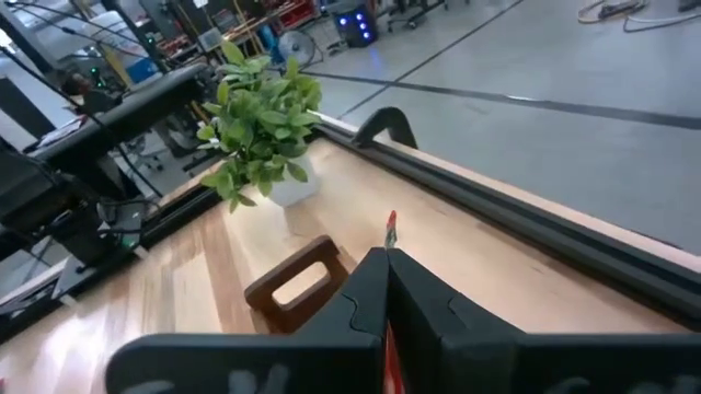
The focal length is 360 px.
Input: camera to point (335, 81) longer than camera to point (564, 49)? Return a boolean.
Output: True
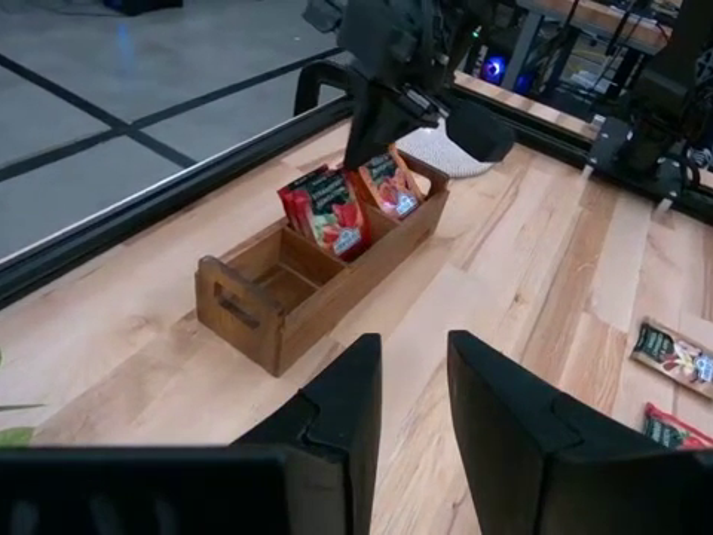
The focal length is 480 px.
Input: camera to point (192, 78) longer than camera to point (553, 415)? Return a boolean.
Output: True
